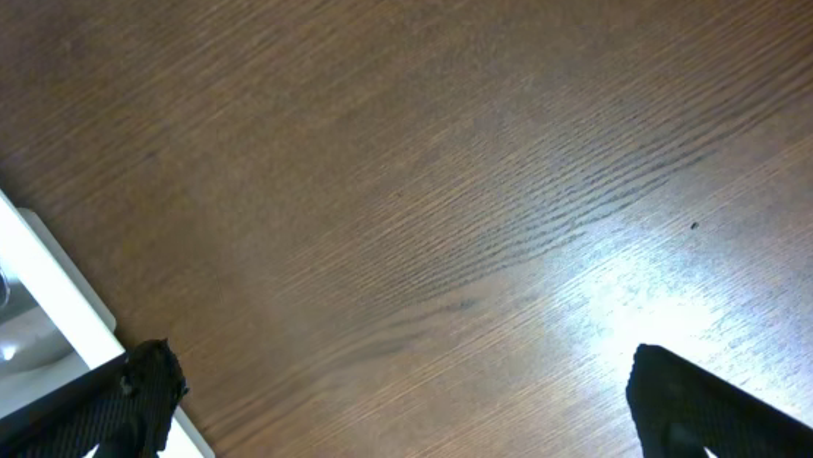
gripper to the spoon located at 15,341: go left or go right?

left

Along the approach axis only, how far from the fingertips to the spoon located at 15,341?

approximately 0.120 metres

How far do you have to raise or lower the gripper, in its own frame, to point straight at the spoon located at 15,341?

0.103 metres down

